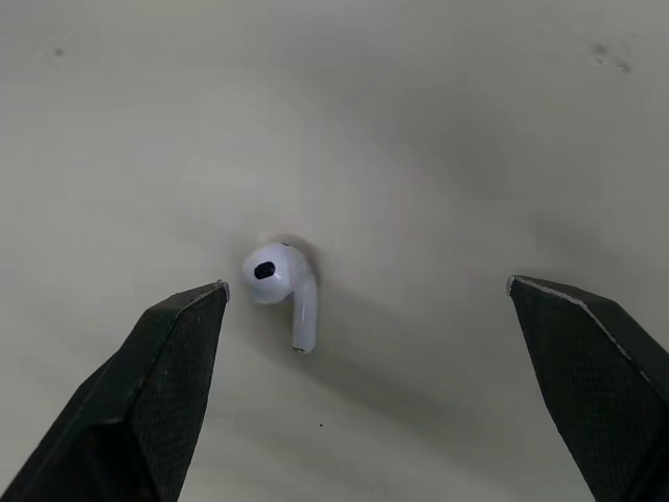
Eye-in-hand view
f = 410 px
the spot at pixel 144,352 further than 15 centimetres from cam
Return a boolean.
False
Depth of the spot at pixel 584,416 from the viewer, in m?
0.072 metres
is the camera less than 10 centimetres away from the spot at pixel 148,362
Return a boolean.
True
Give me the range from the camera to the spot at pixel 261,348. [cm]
11.7 centimetres
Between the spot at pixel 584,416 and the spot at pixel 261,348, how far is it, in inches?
3.1 inches
